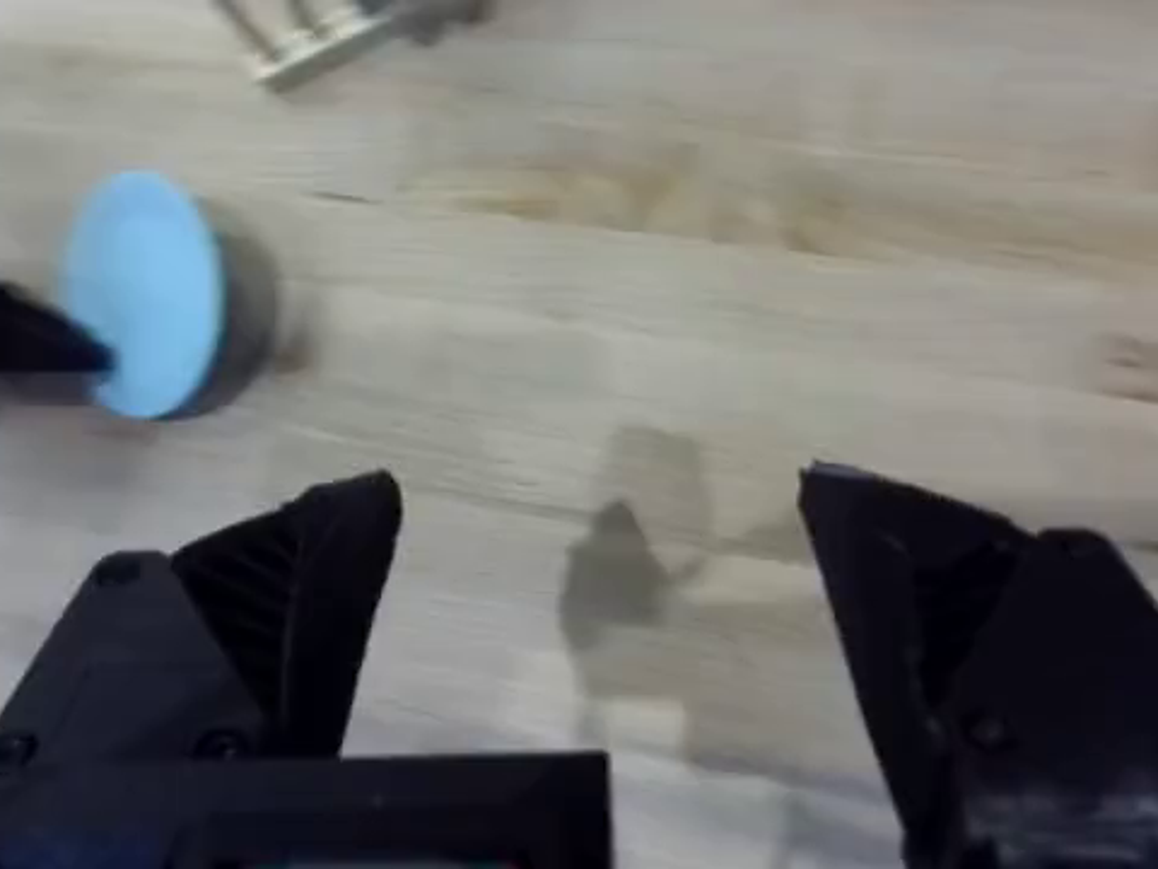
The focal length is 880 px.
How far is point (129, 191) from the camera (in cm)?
41.2
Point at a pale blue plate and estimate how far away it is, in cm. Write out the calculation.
Pixel: (141, 278)
Opposite edges: (142, 172), (142, 416)
Size in pixels = 416 - 172 = 244 px
True size ~ 11.3 cm
Depth = focal length * true size / size in pixels = 880 * 11.3 / 244 = 40.8 cm
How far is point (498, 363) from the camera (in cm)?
40.6
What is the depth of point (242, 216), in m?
0.437
